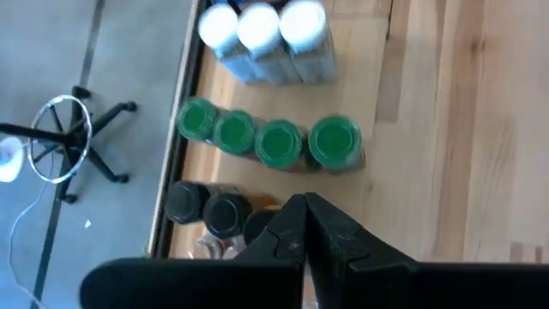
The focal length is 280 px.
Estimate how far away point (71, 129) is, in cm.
145.9
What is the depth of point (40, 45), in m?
1.90
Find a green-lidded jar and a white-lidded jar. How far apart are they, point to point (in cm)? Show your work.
Green-lidded jar: at (334, 137), depth ≈ 23.7 cm
White-lidded jar: at (304, 24), depth ≈ 26.1 cm
Gap across the image ≈ 11.1 cm
Depth gap = 26.1 - 23.7 = 2.4 cm
Total distance = √(gap across the image² + depth gap²) = √(11.1² + 2.4²) = 11.4 cm
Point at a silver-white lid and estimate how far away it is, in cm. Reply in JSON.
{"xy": [218, 22], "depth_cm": 28.9}
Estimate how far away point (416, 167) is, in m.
0.35
